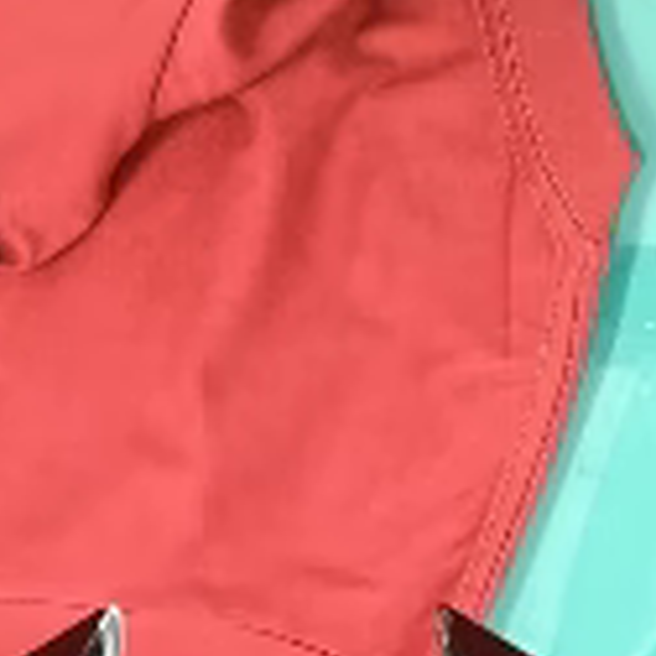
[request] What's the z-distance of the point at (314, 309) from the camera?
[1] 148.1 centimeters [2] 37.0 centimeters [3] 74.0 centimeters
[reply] [2]
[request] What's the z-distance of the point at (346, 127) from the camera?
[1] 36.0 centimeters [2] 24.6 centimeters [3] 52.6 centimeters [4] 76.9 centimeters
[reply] [1]
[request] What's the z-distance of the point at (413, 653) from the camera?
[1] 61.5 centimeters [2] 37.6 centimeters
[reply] [2]
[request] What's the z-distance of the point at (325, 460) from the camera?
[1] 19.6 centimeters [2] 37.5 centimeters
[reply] [2]
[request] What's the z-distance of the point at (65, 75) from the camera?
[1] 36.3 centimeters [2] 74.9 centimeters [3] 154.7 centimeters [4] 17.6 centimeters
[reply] [1]
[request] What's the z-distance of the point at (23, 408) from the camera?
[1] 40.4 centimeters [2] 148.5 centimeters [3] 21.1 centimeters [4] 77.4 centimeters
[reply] [1]
